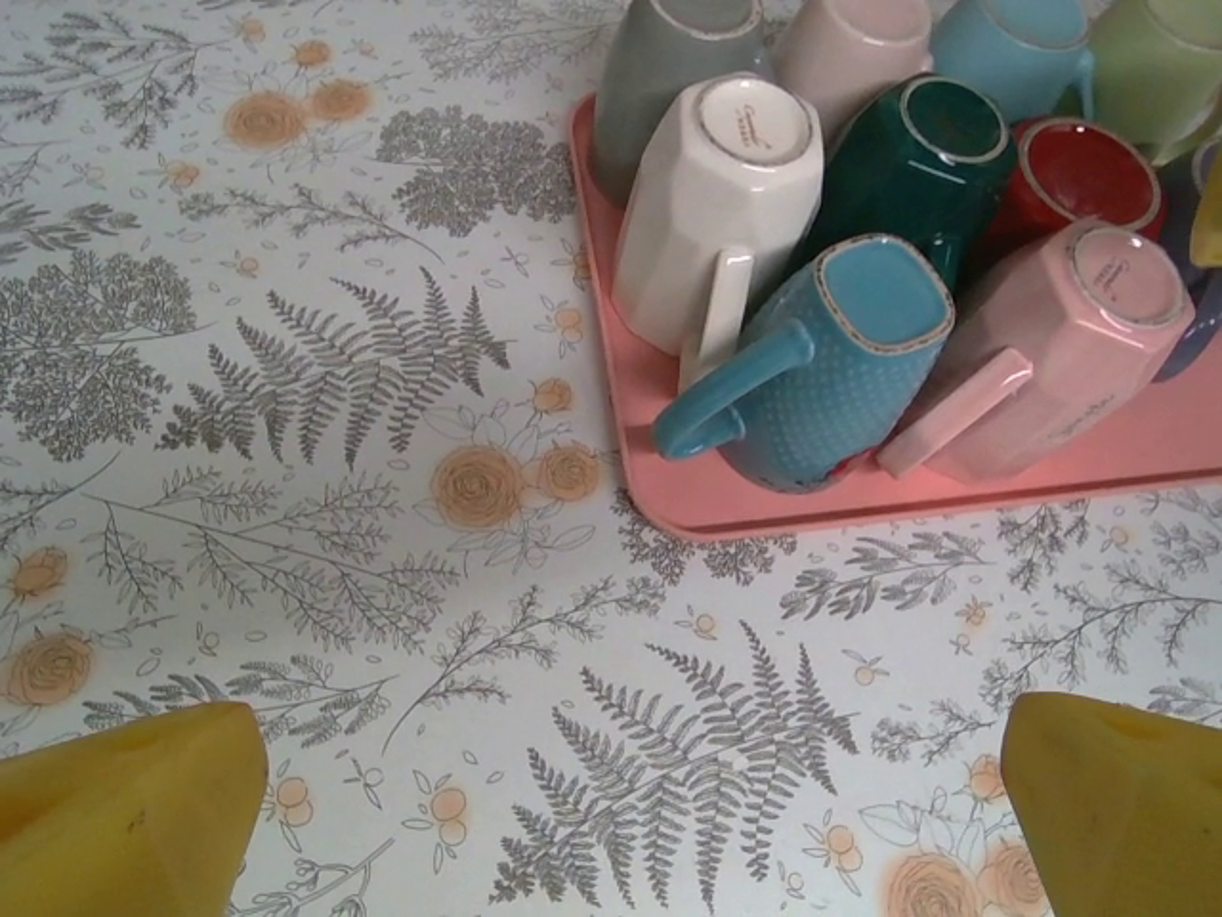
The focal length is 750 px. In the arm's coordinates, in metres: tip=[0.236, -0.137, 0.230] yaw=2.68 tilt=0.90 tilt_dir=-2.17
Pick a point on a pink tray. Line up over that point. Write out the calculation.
Pink tray: at (659, 488)
Going straight down, the gripper lands at: (538, 781)
Gap right in the image: about 0.051 m
Gap up in the image: about 0.122 m
Image right, in the arm's axes = (cos(yaw), sin(yaw)) = (cos(2.68), sin(2.68)) = (-0.895, 0.445)
Image up, in the arm's axes = (-sin(yaw), cos(yaw)) = (-0.445, -0.895)
Move = gap right * image right + gap up * image up = 0.051 * (-0.895, 0.445) + 0.122 * (-0.445, -0.895) = (-0.100, -0.086) m
New position = tip + move = (0.236, -0.137) + (-0.100, -0.086) = (0.136, -0.223) m
Length of the move = sqrt((-0.100)^2 + (-0.086)^2) = 0.132 m
Lined up already (within 0.02 m)? 0.132 >= 0.02, so no
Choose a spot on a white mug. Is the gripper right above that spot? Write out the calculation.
White mug: at (716, 213)
Going straight down, the gripper lands at: (538, 781)
Gap right in the image: about 0.057 m
Gap up in the image: about 0.198 m
Image right, in the arm's axes = (cos(yaw), sin(yaw)) = (cos(2.68), sin(2.68)) = (-0.895, 0.445)
Image up, in the arm's axes = (-sin(yaw), cos(yaw)) = (-0.445, -0.895)
Move = gap right * image right + gap up * image up = 0.057 * (-0.895, 0.445) + 0.198 * (-0.445, -0.895) = (-0.139, -0.152) m
New position = tip + move = (0.236, -0.137) + (-0.139, -0.152) = (0.097, -0.289) m
Length of the move = sqrt((-0.139)^2 + (-0.152)^2) = 0.206 m
Lined up (within 0.02 m)? 0.206 >= 0.02, so no
